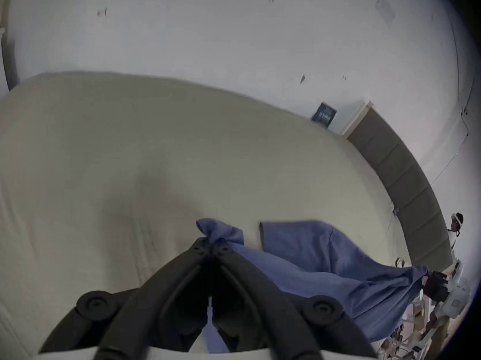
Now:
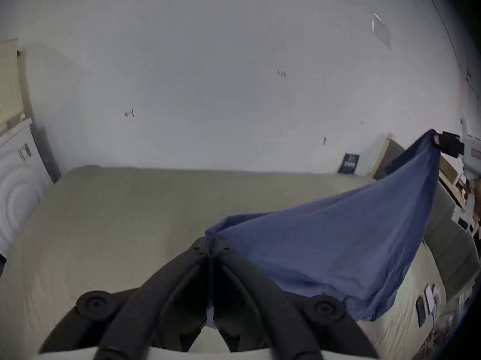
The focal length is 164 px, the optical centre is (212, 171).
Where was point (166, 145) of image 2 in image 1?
[132, 47]
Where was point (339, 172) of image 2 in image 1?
[313, 120]
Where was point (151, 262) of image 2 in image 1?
[80, 139]
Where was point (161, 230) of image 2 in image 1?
[103, 113]
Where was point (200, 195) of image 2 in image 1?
[156, 92]
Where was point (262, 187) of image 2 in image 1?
[227, 100]
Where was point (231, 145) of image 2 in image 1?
[201, 55]
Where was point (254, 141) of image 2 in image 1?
[226, 55]
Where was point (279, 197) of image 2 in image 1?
[244, 110]
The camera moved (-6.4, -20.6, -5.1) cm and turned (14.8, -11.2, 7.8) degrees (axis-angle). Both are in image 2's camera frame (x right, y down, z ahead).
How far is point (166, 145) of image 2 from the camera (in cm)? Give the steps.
Match in image 1: (132, 47)
Lens distortion: too large to triangulate
Depth by eye: about 72.8 cm
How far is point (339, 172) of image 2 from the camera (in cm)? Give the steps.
Match in image 1: (313, 120)
Lens distortion: too large to triangulate
Depth by eye: about 84.9 cm
